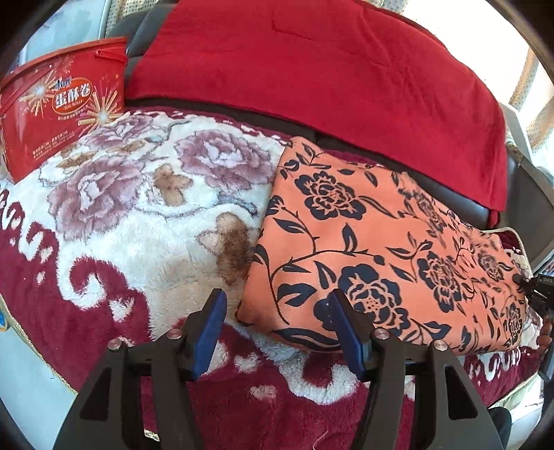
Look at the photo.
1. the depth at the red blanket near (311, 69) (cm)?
Roughly 36.1cm.
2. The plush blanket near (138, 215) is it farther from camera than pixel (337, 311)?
yes
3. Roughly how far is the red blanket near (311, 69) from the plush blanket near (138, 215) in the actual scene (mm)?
approx 456mm
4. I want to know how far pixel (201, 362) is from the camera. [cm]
About 6.8cm.
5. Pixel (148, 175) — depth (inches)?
Around 7.6in.
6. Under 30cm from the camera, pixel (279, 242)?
yes
